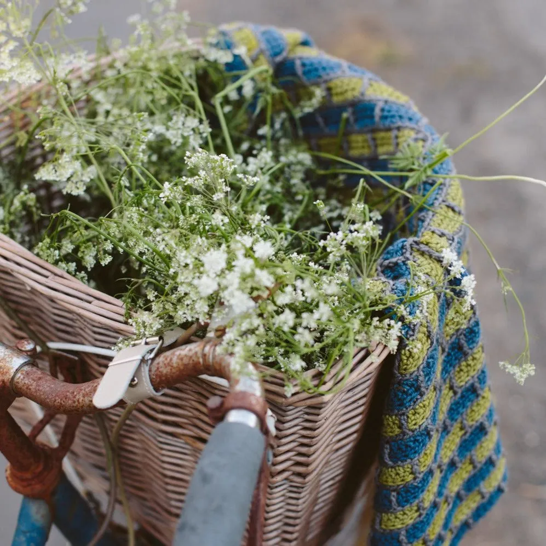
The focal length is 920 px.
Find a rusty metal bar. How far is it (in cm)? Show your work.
Location: (160, 377)
Endpoints: (19, 395), (249, 366)
Apparent size = √((249 - 19)² + (395 - 366)²) = 232 px
True size ≈ 20.0 cm
Depth = focal length × true size / apparent size = 920 × 20.0 / 232 = 79.3 cm
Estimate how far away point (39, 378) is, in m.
0.860
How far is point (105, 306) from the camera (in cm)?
86.4
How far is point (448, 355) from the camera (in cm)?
99.3
